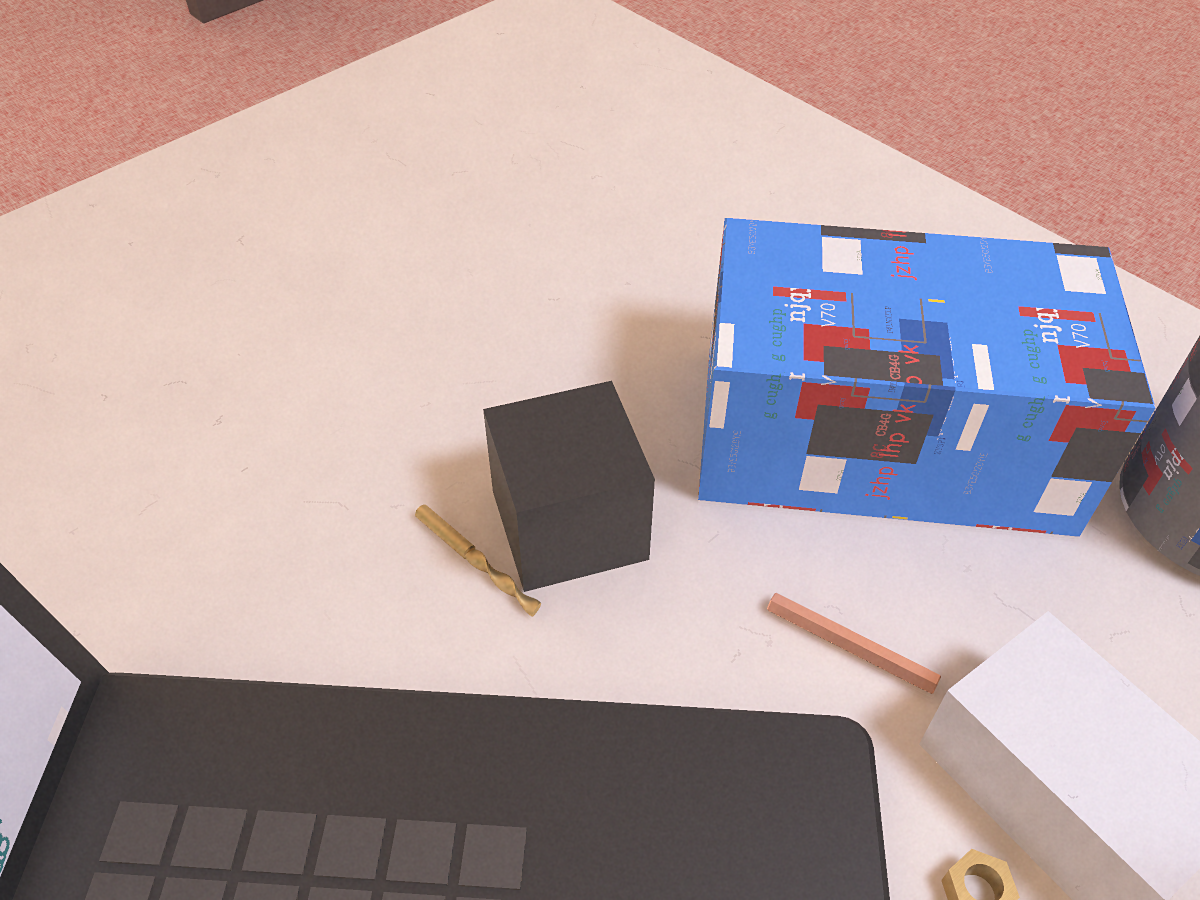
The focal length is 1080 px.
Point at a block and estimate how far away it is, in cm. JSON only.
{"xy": [570, 484], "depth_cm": 32.5}
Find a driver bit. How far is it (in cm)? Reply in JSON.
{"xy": [854, 643], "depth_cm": 33.3}
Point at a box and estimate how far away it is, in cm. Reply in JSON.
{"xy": [919, 376], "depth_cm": 32.3}
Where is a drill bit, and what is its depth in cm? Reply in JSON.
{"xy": [474, 557], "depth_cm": 35.5}
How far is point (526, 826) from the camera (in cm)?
28.9
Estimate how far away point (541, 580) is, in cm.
34.9
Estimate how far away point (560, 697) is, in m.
0.327
